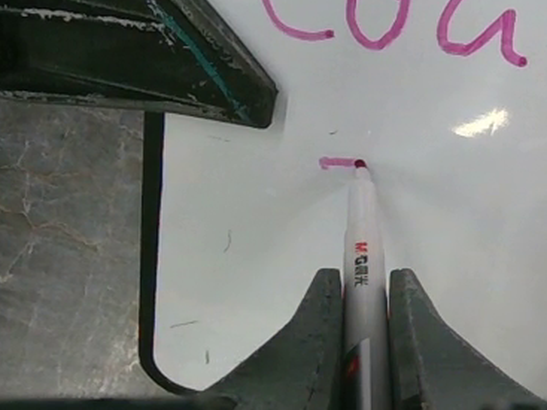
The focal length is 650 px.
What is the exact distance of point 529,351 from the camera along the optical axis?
0.215m

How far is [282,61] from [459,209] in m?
0.069

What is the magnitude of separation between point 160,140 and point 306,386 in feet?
0.435

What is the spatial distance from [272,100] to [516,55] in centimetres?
6.7

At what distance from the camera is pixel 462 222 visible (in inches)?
7.62

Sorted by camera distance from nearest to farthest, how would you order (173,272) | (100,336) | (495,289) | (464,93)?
1. (464,93)
2. (495,289)
3. (173,272)
4. (100,336)

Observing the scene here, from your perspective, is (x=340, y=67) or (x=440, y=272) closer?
(x=340, y=67)

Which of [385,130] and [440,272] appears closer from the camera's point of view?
[385,130]

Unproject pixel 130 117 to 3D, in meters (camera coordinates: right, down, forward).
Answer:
(-0.066, -0.042, 0.321)

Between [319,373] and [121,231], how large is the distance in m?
0.232

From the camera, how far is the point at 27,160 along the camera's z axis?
318 millimetres

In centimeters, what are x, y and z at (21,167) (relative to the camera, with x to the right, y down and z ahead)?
(-11.3, -1.7, 31.7)

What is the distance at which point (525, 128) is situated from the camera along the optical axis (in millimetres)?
173

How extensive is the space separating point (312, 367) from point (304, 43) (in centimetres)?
10.8

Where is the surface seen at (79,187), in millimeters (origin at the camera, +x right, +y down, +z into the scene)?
(-87, -8, 314)

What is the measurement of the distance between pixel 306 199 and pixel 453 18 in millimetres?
71

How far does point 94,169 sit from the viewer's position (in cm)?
31.5

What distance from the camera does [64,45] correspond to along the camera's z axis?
18.2cm

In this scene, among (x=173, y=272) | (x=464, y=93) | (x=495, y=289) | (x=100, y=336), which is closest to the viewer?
(x=464, y=93)

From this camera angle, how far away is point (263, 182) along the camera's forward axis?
0.203 metres

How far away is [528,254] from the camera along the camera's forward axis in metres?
0.194

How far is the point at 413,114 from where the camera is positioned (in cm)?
17.9

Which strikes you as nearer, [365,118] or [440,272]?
[365,118]
